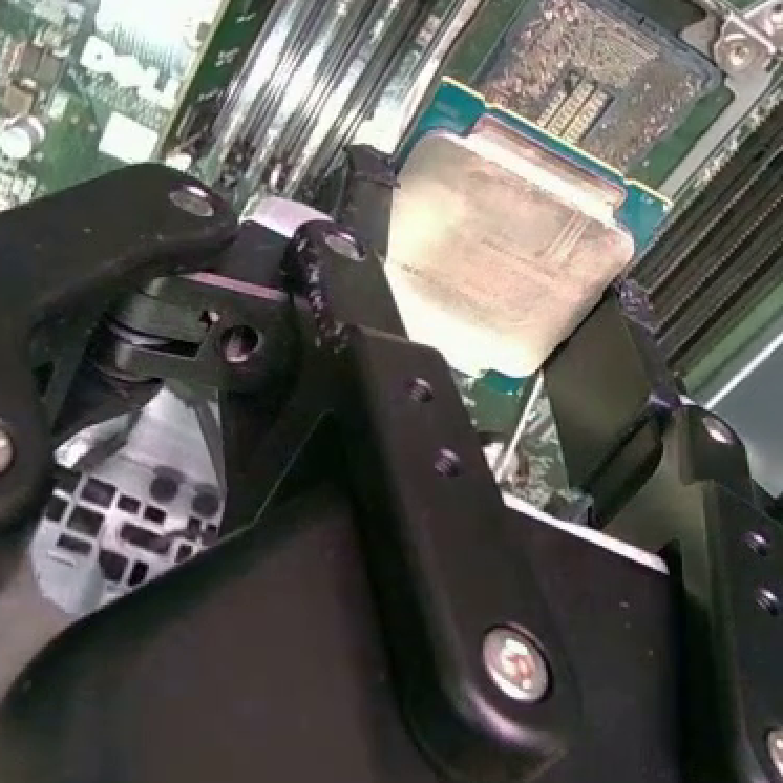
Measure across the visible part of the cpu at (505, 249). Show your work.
Real size ≈ 4.1 cm
Edge pixels: (394, 184), (594, 302)
Apparent size = sqrt((594 - 394)^2 + (302 - 184)^2) = 232 px
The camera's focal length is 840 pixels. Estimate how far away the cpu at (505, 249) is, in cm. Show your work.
Distance from the camera = focal length * real size / apparent size = 840 * 4.1 / 232 = 14.8 cm
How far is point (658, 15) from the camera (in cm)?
19.8
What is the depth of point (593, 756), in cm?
6.6
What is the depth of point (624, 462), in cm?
12.4
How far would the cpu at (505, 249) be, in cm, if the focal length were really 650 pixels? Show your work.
Distance from the camera = focal length * real size / apparent size = 650 * 4.1 / 232 = 11.5 cm
